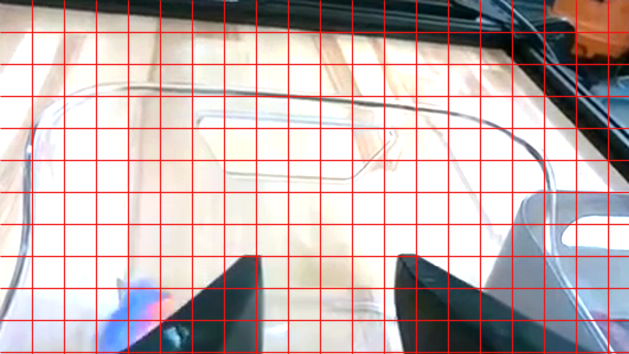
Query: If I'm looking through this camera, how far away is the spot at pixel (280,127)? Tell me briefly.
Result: The depth is 35.1 cm.
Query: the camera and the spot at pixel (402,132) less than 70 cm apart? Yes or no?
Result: yes
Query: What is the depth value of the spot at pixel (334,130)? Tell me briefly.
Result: I'd say 36.1 cm.
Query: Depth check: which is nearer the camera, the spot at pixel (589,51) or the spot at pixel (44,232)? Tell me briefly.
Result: Looks like the spot at pixel (44,232).
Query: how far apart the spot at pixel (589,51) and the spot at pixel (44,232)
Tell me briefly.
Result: About 292.5 cm, straight-line.
